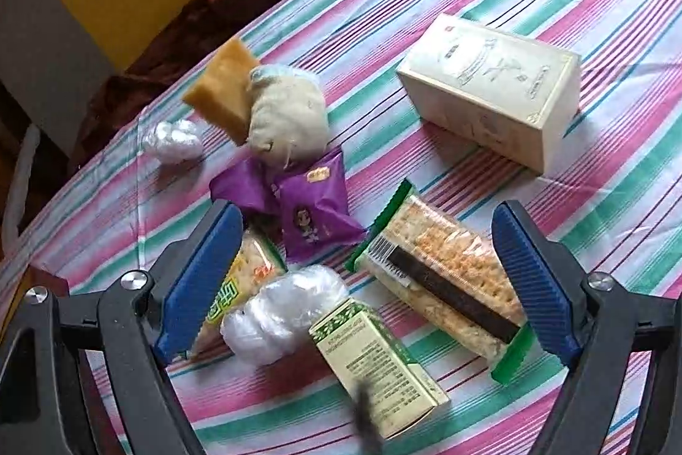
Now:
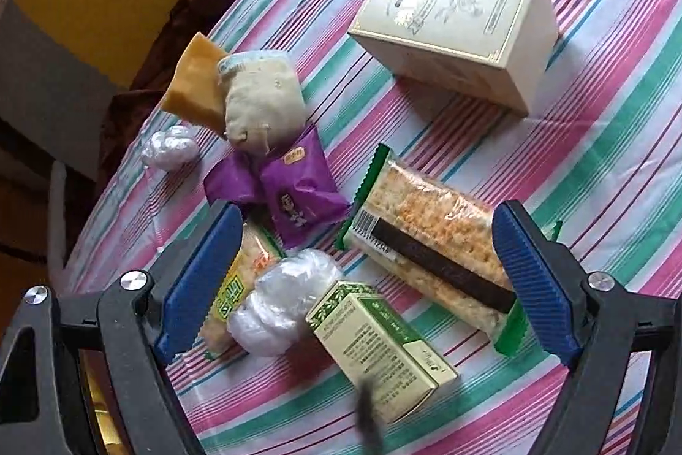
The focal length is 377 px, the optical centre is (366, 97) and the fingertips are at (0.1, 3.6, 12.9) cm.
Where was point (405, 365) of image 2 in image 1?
[410, 383]
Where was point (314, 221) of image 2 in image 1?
[326, 240]
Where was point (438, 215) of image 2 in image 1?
[456, 250]
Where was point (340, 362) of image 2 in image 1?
[341, 376]
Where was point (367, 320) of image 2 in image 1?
[376, 338]
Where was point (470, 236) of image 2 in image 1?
[483, 272]
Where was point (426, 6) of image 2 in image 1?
[475, 63]
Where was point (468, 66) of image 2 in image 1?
[507, 123]
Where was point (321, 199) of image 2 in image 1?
[339, 220]
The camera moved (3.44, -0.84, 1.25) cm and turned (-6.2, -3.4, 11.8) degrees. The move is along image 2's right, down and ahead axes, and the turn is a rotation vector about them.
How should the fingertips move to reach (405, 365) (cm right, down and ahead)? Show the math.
Match in image 1: (410, 383)
Lens distortion: too large to triangulate
Depth ≈ 12.8 cm
Right of the camera ≈ 1.6 cm
Down from the camera ≈ 11.2 cm
From the fingertips = (right, down, depth) - fingertips = (1.6, 11.2, 12.8) - (0.1, 3.6, 12.9) = (1.5, 7.6, -0.1) cm
Between the fingers? no
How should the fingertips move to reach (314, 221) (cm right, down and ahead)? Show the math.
Match in image 1: (326, 240)
Lens distortion: small
Without the rotation = (326, 240) rotated by (6.2, 3.4, -11.8) degrees = (374, 198)
Disparity in x = 374 - 314 = 60 px
Pixels from centre = 374 - 366 = 8 px
Depth = (focal length × move right - pixels from centre × move ahead) / disparity = (377 × 3.44 - 8 × 1.25) / 60 = (1296.88 - 10) / 60 = 1286.88 / 60 = 21.4 cm
Right of the camera ≈ -3.1 cm
Down from the camera ≈ 7.4 cm
From the fingertips = (right, down, depth) - fingertips = (-3.1, 7.4, 21.4) - (0.1, 3.6, 12.9) = (-3.2, 3.8, 8.5) cm
Between the fingers? no
